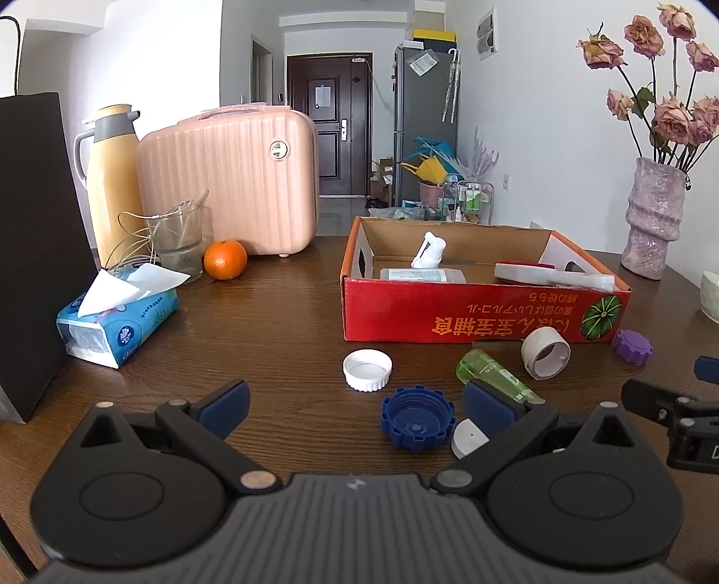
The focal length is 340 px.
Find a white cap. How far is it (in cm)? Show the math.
Location: (366, 369)
Edges: (342, 370), (392, 370)
Apparent size = 392 − 342 = 50 px
Real size ≈ 4.1 cm
Distance = focal length × real size / apparent size = 340 × 4.1 / 50 = 27.9 cm
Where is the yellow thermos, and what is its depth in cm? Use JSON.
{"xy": [110, 179], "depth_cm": 45.3}
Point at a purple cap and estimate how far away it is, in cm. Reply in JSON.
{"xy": [632, 346], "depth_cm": 28.7}
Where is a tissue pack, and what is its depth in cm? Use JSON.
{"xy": [114, 321], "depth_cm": 27.5}
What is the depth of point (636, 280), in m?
0.50
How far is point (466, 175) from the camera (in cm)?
218.3
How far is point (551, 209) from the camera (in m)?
1.28
